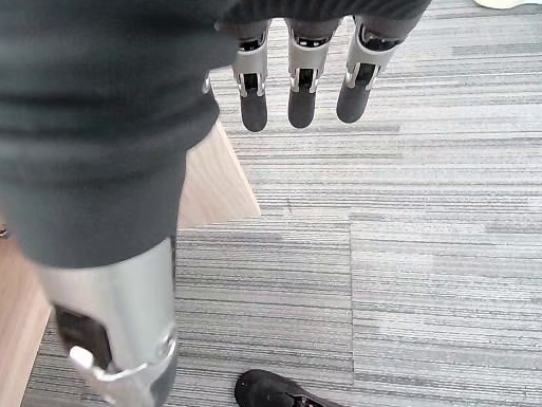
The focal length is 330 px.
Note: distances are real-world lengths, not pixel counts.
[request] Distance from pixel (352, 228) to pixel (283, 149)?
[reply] distance from pixel (283, 149) to pixel (352, 228) is roughly 19.9 cm
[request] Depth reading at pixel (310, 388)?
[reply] From the look of it, pixel (310, 388) is 48.7 cm from the camera.
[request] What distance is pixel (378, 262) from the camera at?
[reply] The image puts pixel (378, 262) at a depth of 55.7 cm.
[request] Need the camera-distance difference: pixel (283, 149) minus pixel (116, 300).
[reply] The distance from the camera to pixel (283, 149) exceeds that to pixel (116, 300) by 59.1 cm.
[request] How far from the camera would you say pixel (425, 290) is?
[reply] Seen from the camera, pixel (425, 290) lies at a depth of 53.9 cm.
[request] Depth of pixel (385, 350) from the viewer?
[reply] Looking through the camera, pixel (385, 350) is about 50.6 cm away.
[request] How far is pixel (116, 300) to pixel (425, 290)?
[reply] From pixel (116, 300) to pixel (425, 290) it is 55.8 cm.
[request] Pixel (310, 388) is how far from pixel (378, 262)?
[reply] The estimated distance from pixel (310, 388) to pixel (378, 262) is 22.0 cm.
